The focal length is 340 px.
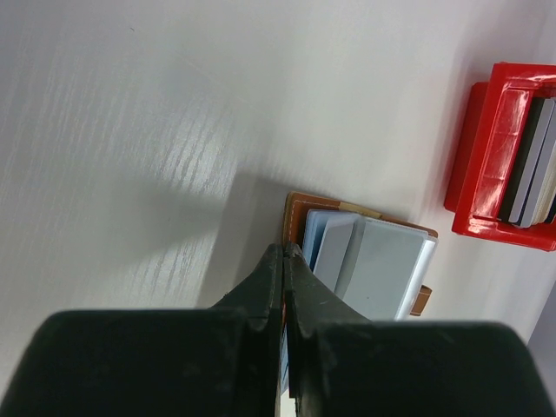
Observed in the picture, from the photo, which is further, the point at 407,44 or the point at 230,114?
the point at 407,44

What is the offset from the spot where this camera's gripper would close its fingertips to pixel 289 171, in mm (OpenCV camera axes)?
(3, -39, 27)

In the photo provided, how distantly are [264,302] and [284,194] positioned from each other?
0.327 feet

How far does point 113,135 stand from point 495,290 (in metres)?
0.481

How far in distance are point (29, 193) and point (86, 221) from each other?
20 mm

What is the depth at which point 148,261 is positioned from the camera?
0.144 meters

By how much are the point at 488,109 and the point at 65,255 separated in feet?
0.839

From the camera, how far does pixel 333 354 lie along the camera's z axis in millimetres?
31

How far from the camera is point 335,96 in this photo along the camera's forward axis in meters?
0.180

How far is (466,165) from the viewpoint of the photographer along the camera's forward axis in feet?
0.859

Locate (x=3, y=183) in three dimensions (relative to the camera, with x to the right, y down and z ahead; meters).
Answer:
(-0.090, -0.008, 0.107)

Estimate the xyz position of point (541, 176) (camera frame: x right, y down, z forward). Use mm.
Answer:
(180, -22, 233)

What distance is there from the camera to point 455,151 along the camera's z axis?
27.2 centimetres

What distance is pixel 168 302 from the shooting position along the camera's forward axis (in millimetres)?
156

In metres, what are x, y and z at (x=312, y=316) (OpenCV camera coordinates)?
(0.007, 0.023, 0.074)

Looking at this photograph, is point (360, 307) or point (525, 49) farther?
point (525, 49)

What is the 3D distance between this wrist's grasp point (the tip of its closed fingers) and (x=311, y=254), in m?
0.024

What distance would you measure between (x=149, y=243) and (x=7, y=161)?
0.056 meters

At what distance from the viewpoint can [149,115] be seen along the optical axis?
0.128 metres

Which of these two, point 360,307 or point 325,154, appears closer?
point 325,154

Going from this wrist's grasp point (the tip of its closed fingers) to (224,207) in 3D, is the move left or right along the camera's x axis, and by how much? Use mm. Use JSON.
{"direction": "left", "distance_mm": 28}

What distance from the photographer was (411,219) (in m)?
0.261

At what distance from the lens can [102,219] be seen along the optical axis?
0.128m

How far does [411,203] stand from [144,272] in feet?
0.634

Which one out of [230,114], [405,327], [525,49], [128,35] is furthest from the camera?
[525,49]

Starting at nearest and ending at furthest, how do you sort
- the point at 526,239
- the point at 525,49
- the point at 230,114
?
the point at 230,114
the point at 526,239
the point at 525,49

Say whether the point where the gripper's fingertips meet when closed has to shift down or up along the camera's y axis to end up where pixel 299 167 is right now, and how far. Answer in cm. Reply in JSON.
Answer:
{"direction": "up", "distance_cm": 4.1}
